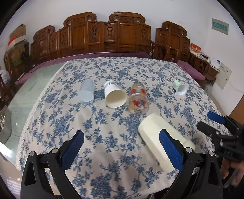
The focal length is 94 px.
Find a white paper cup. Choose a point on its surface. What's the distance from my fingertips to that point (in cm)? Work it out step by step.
Where the fingertips would meet: pixel (121, 128), depth ~ 13.1 cm
White paper cup: pixel (114, 95), depth ~ 28.3 cm
Ahead = object depth - fingertip depth = 28.3 - 13.1 = 15.2 cm
Right of the fingertips ~ -2.2 cm
Down from the fingertips ~ -6.2 cm
Total distance = sqrt(ahead**2 + right**2 + down**2) = sqrt(15.2**2 + (-2.2)**2 + (-6.2)**2) = 16.6 cm
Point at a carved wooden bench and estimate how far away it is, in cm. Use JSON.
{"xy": [107, 35], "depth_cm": 104.4}
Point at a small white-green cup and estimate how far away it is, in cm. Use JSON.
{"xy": [181, 88], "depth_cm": 36.1}
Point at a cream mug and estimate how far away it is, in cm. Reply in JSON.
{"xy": [154, 135], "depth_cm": 18.6}
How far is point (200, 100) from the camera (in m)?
0.37
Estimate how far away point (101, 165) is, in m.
0.18
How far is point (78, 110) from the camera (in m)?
0.29
